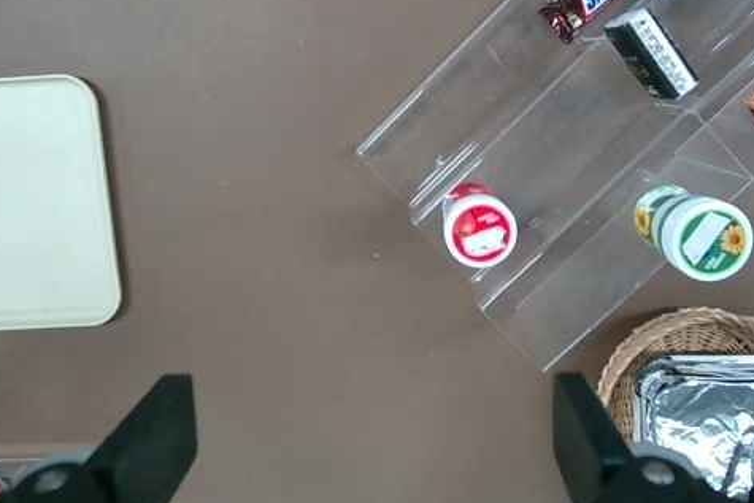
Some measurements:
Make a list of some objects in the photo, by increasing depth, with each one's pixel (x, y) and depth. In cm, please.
- white green lidded container: [707, 238]; 39.0 cm
- chocolate bar: [638, 37]; 42.7 cm

